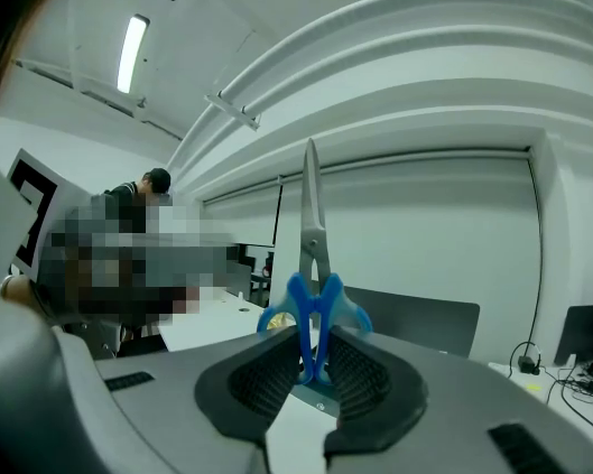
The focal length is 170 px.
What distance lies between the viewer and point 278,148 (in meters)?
1.386

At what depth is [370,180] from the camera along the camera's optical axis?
0.993m

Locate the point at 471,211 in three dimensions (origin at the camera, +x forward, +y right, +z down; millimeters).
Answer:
(594, 882, -148)

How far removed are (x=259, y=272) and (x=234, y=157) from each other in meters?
1.596

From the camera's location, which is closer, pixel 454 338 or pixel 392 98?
pixel 454 338

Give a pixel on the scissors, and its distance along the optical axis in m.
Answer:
(312, 300), 0.099 m

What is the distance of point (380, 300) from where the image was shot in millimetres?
598

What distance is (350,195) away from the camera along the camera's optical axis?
107.3 centimetres

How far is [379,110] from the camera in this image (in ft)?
2.644

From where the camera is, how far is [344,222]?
1067mm

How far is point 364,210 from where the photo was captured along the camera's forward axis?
0.991 meters

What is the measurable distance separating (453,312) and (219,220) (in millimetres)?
2449

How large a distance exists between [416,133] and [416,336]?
38.55 inches

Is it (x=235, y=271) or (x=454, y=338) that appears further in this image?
(x=235, y=271)

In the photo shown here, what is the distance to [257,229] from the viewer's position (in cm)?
164.0

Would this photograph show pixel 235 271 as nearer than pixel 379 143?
No

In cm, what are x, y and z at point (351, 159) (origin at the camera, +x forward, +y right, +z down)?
(106.8, 36.5, -53.7)

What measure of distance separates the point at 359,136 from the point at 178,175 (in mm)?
2482
